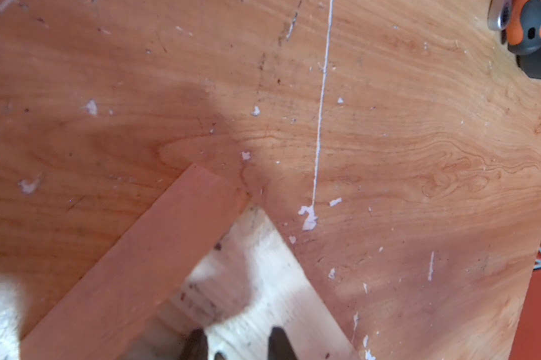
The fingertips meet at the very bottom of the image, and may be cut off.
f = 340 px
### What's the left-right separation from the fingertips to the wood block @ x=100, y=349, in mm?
left: 35 mm

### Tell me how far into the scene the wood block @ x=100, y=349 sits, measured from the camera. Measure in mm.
87 mm

